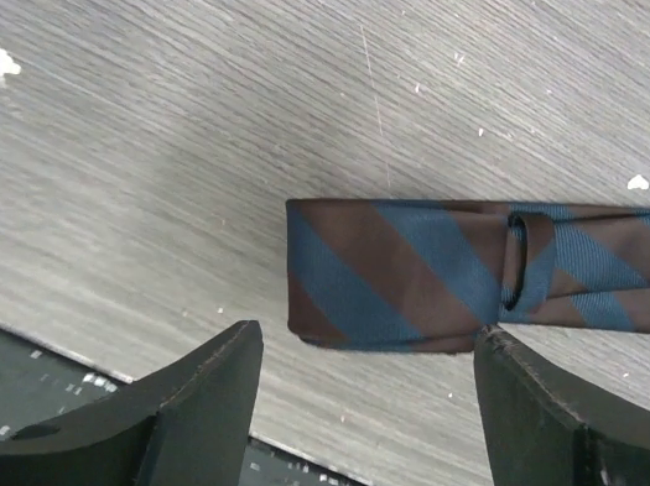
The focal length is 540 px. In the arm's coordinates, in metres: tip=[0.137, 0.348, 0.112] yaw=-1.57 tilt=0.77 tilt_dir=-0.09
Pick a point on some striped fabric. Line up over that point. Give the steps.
Striped fabric: at (412, 271)
Going straight down, the gripper lands at: (353, 306)
Gap right in the picture: about 0.022 m
Gap up in the picture: about 0.013 m
Picture right, in the arm's axes = (cos(yaw), sin(yaw)) = (cos(-1.57), sin(-1.57)) = (0.001, -1.000)
Picture up, in the arm's axes = (-sin(yaw), cos(yaw)) = (1.000, 0.001)
Move = gap right * picture right + gap up * picture up = 0.022 * (0.001, -1.000) + 0.013 * (1.000, 0.001) = (0.013, -0.022) m
New position = tip + move = (0.137, 0.348) + (0.013, -0.022) = (0.150, 0.326) m
Distance to move = sqrt(0.013^2 + (-0.022)^2) = 0.026 m
Lined up already (within 0.02 m)? 0.026 >= 0.02, so no
